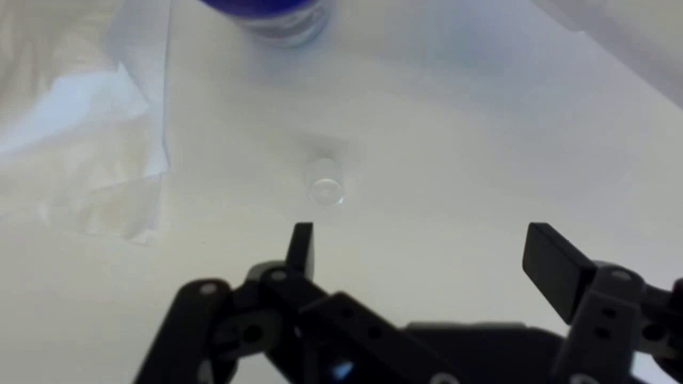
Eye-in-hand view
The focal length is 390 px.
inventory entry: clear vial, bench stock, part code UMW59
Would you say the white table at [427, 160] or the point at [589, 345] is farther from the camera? The white table at [427, 160].
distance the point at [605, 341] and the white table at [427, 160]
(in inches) ~7.0 in.
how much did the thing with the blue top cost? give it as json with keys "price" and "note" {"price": null, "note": "can't tell the price from a photo"}
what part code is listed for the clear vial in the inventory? the clear vial's part code is UMW59.
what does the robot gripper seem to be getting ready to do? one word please grasping
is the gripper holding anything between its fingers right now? no, there's nothing between its fingers.
